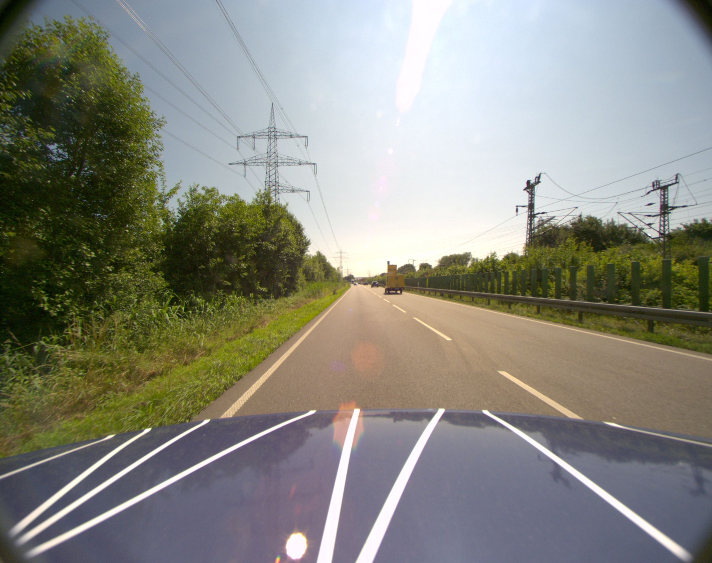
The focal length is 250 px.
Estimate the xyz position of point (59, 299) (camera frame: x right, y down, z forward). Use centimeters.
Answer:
(-627, 32, 526)

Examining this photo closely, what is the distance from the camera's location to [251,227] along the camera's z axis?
40.6ft

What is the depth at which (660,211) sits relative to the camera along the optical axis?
2450cm

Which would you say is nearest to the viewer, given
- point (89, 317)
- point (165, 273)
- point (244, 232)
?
point (89, 317)

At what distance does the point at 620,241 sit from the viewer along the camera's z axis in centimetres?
3979

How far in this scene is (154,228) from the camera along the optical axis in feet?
25.7

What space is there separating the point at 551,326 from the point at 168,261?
1429 cm

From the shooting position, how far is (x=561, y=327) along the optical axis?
8378mm

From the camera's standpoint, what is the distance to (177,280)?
1036 centimetres

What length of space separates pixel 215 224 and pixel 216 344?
18.8ft

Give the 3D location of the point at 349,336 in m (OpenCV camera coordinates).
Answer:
(-0.25, 1.61, 7.76)

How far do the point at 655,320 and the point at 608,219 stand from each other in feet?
170

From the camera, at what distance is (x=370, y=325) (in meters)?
9.53

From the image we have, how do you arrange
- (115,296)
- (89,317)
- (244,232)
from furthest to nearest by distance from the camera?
(244,232)
(115,296)
(89,317)

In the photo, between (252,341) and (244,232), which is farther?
(244,232)

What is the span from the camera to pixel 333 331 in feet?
27.8

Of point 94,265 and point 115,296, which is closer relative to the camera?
point 94,265

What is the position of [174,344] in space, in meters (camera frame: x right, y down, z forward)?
(-4.35, 1.43, 5.95)

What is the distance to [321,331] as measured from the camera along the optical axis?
8.67m

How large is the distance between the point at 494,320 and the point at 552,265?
7650mm

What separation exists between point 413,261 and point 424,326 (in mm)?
69233

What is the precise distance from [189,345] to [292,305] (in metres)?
10.5
